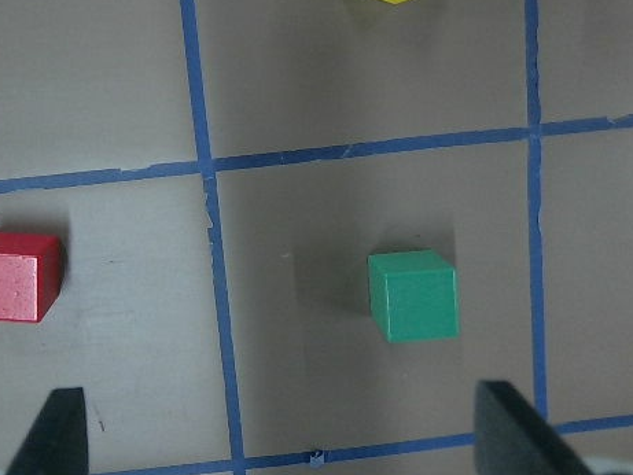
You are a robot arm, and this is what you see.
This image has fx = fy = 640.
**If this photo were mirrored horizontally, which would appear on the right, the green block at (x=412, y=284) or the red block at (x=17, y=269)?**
the red block

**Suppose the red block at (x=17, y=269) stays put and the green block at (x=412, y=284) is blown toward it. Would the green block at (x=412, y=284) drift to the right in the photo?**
no

